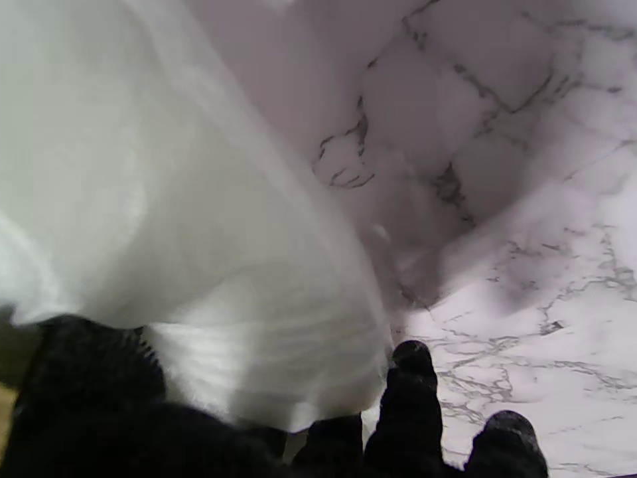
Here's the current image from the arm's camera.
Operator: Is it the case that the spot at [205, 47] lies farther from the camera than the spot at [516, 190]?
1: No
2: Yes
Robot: 1
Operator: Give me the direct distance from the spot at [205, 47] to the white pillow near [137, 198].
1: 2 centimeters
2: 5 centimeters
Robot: 2
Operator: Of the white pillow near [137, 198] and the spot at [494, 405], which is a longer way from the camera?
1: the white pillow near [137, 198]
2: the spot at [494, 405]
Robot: 2
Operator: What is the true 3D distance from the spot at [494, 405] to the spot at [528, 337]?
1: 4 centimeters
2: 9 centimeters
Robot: 2
